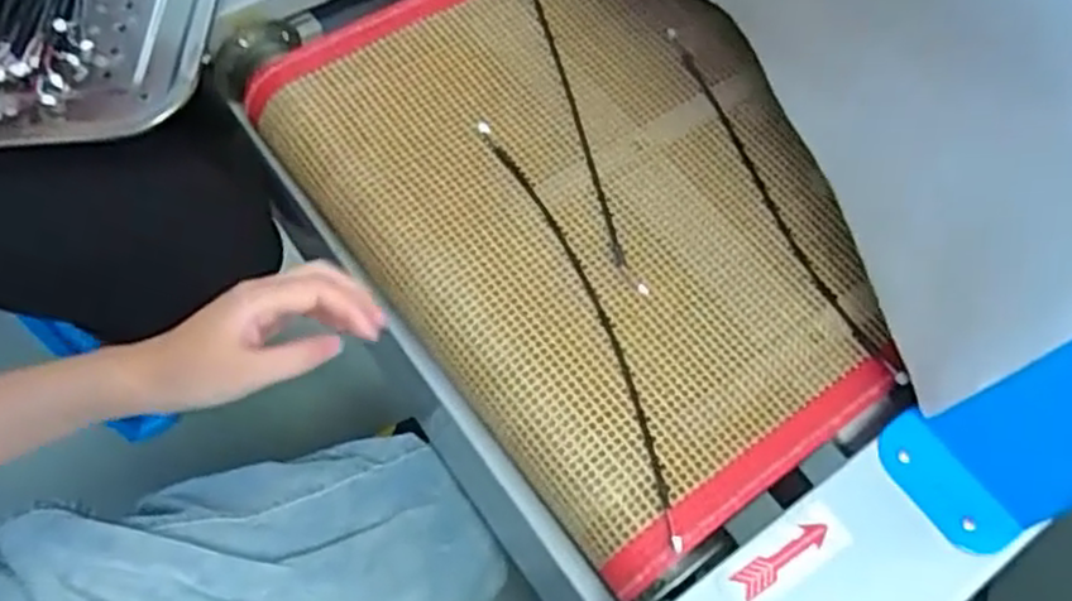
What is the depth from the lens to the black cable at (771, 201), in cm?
56.3
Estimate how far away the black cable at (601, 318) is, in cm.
51.0
